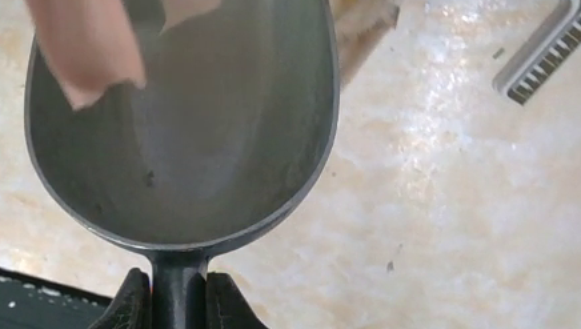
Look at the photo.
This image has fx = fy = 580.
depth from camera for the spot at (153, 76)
16.4 centimeters.
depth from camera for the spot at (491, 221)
37.4 centimeters.
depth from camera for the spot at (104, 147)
15.4 centimeters.
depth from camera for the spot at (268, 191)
14.9 centimeters.
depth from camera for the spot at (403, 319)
40.5 centimeters.
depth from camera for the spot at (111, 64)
15.8 centimeters.
